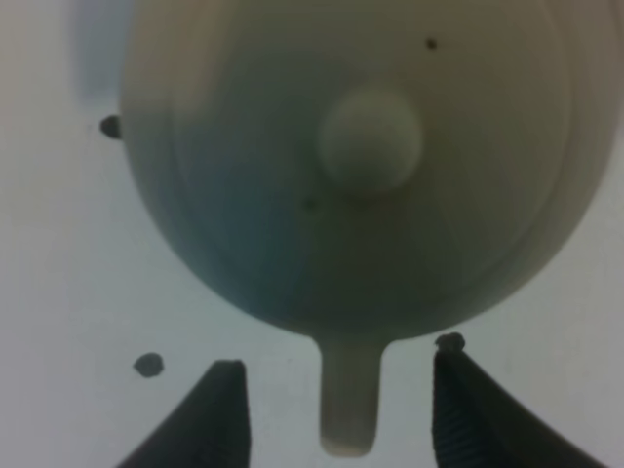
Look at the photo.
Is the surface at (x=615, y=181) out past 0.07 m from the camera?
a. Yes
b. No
a.

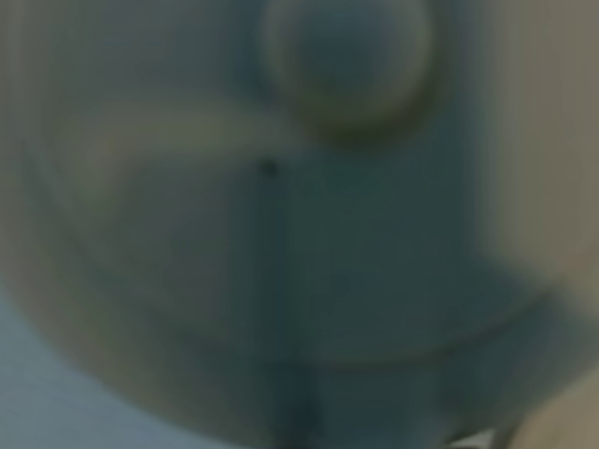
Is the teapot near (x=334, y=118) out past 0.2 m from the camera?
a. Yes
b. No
b.

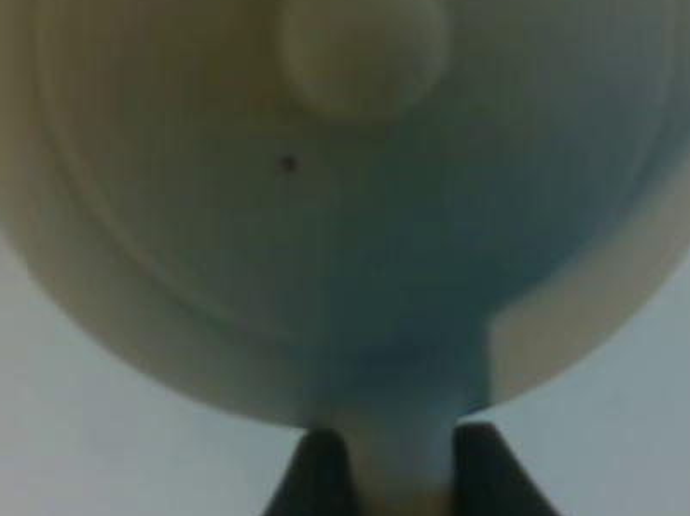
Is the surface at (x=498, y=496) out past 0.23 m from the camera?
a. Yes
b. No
b.

